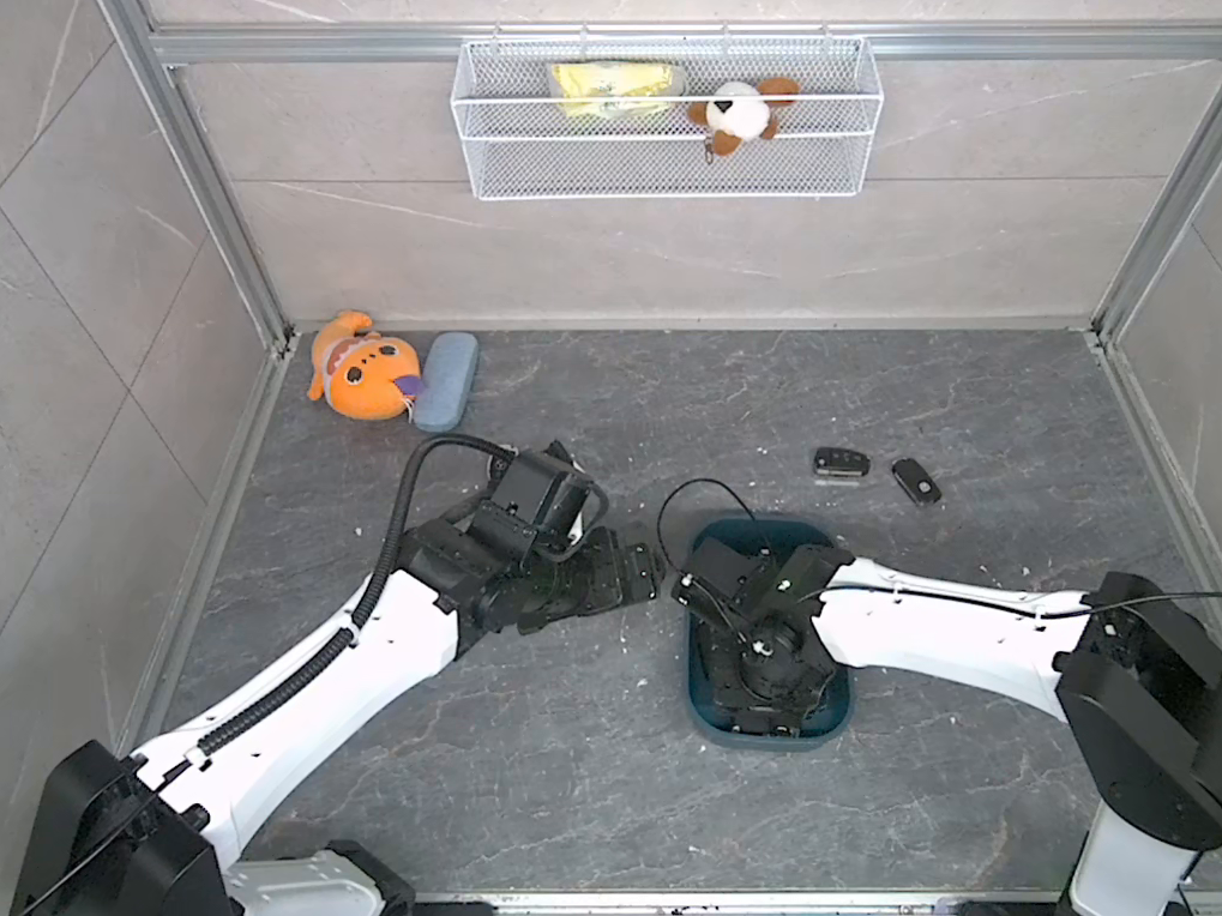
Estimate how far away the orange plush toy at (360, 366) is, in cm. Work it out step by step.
Endpoints: (313, 356), (408, 375)
True span ≈ 12.4 cm
Span in the image = √((408 − 313)² + (375 − 356)²) = 97 px
Focal length ≈ 870 px
Depth = focal length × true span ÷ span in the image = 870 × 12.4 ÷ 97 = 111.2 cm
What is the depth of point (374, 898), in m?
0.63
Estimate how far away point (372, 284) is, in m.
1.22
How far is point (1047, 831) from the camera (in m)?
0.82
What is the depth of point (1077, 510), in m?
1.04
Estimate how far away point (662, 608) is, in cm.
96.1
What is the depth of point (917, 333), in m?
1.23
